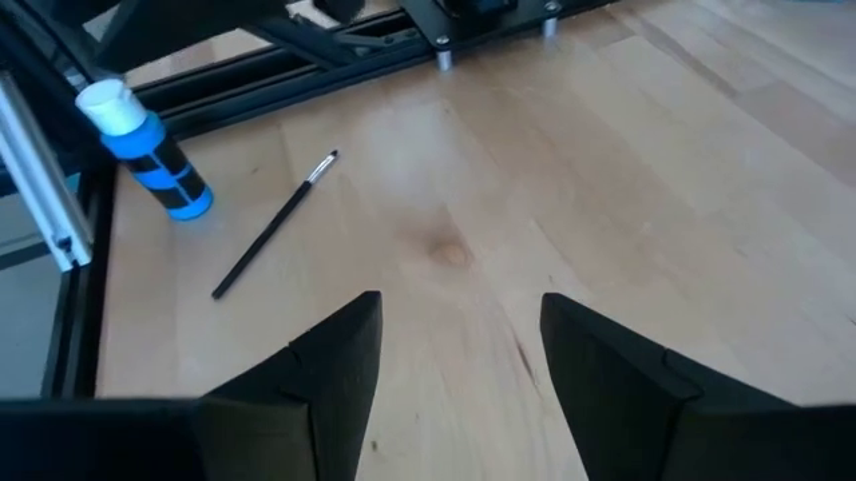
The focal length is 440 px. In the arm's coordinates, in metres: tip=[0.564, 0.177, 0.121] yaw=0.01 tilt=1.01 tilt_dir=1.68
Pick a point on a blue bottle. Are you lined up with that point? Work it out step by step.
Blue bottle: at (147, 151)
Spot straight below the gripper: (486, 433)
Error right in the picture ≈ -0.193 m
Error up in the picture ≈ 0.152 m
Picture right, in the arm's axes = (cos(yaw), sin(yaw)) = (cos(0.01), sin(0.01)) = (1.000, 0.010)
Picture up, in the arm's axes = (-sin(yaw), cos(yaw)) = (-0.010, 1.000)
Move = error right · picture right + error up · picture up = -0.193 · (1.000, 0.010) + 0.152 · (-0.010, 1.000) = (-0.195, 0.150) m
Goal = tip + move = (0.564, 0.177) + (-0.195, 0.150) = (0.369, 0.327) m
Length of the move = √((-0.195)² + 0.150²) = 0.246 m
Lined up (within 0.02 m)? 0.246 ≥ 0.02, so no
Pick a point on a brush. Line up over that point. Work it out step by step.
Brush: at (274, 223)
Spot straight below the gripper: (486, 433)
Error right in the picture ≈ -0.135 m
Error up in the picture ≈ 0.138 m
Picture right, in the arm's axes = (cos(yaw), sin(yaw)) = (cos(0.01), sin(0.01)) = (1.000, 0.010)
Picture up, in the arm's axes = (-sin(yaw), cos(yaw)) = (-0.010, 1.000)
Move = error right · picture right + error up · picture up = -0.135 · (1.000, 0.010) + 0.138 · (-0.010, 1.000) = (-0.136, 0.137) m
Goal = tip + move = (0.564, 0.177) + (-0.136, 0.137) = (0.428, 0.314) m
Length of the move = √((-0.136)² + 0.137²) = 0.193 m
Already lined up (within 0.02 m)? 0.193 ≥ 0.02, so no
